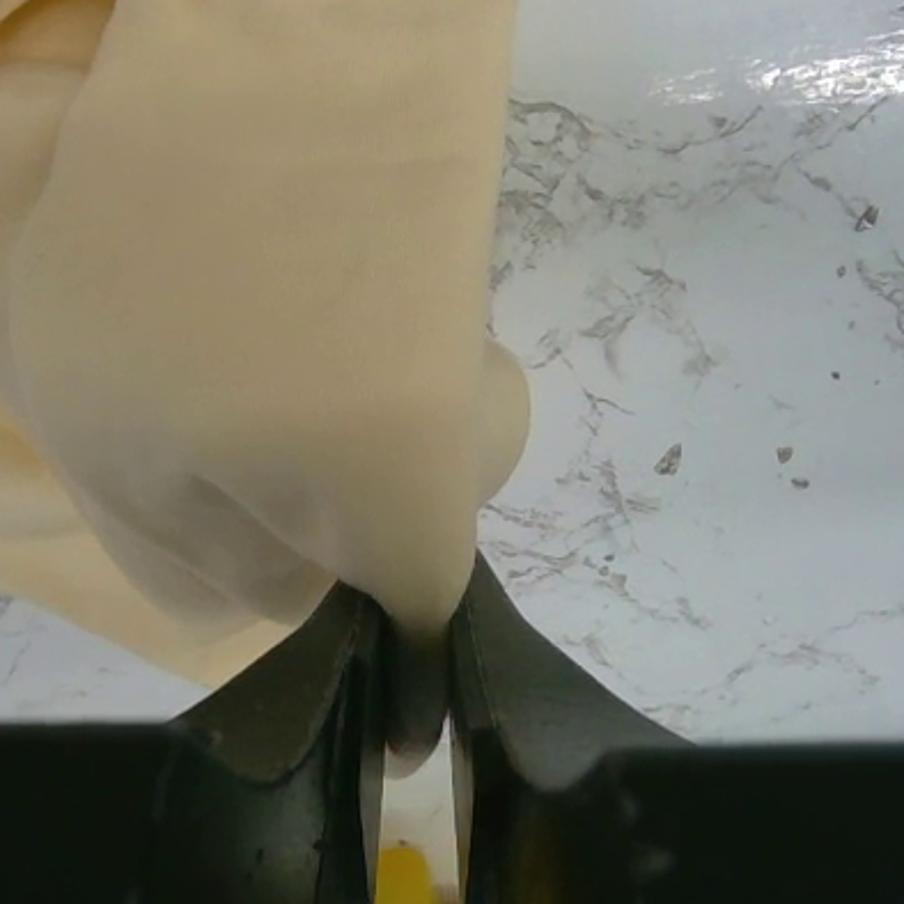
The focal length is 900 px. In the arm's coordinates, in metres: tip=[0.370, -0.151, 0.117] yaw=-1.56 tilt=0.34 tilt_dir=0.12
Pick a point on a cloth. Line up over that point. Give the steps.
Cloth: at (88, 198)
Spot straight below the gripper: (416, 560)
Error right in the picture ≈ -0.061 m
Error up in the picture ≈ 0.049 m
Picture right, in the arm's axes = (cos(yaw), sin(yaw)) = (cos(-1.56), sin(-1.56)) = (0.011, -1.000)
Picture up, in the arm's axes = (-sin(yaw), cos(yaw)) = (1.000, 0.011)
Move = error right × picture right + error up × picture up = -0.061 × (0.011, -1.000) + 0.049 × (1.000, 0.011) = (0.048, 0.062) m
Target = tip + move = (0.370, -0.151) + (0.048, 0.062) = (0.418, -0.089) m
Distance to move = √(0.048² + 0.062²) = 0.078 m
Already lined up (within 0.02 m)? 0.078 ≥ 0.02, so no
